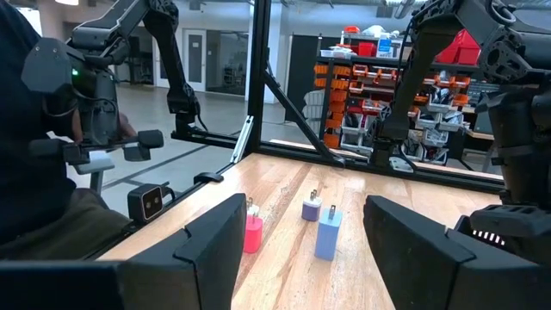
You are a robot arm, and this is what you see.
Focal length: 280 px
If the red plug block located at x=255, y=223 were slid right in the camera's view with the gripper held still, would the two get closer?
1) yes 2) no
Answer: 1
Splitting the photo into two halves along a vertical line through the gripper, is the pale blue block located at x=330, y=225 missing from the right or left part?
1) left 2) right
Answer: 1
